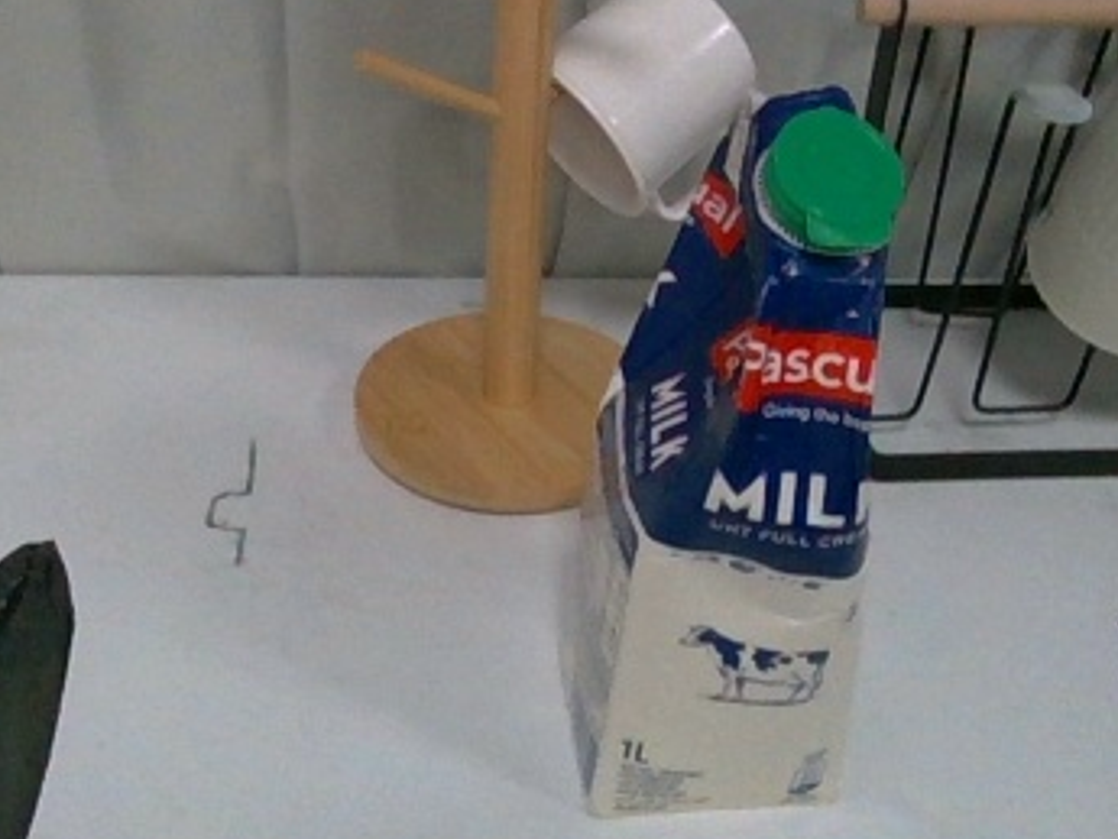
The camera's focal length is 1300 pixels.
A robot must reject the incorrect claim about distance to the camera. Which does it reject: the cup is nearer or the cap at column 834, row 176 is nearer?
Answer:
the cup is nearer
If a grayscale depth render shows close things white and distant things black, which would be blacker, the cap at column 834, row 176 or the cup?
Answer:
the cup
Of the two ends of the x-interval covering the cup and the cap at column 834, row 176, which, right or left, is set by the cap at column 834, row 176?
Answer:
right
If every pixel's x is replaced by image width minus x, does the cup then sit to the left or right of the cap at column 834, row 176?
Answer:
right
